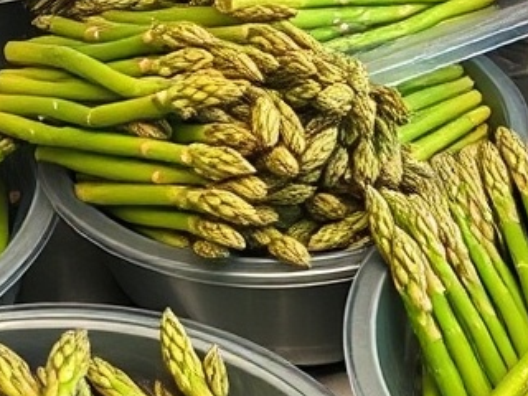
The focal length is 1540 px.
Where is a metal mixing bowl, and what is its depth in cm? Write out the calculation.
Position in the image: (248, 279)
Edges: (126, 292), (525, 131)
Apparent span = √((525 - 126)² + (292 - 131)²) = 430 px
Physical span ≈ 27.0 cm
Distance = focal length × physical span / apparent span = 1540 × 27.0 / 430 = 96.7 cm
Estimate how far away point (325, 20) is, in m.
1.061
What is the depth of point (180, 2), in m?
1.026
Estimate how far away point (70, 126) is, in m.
0.981
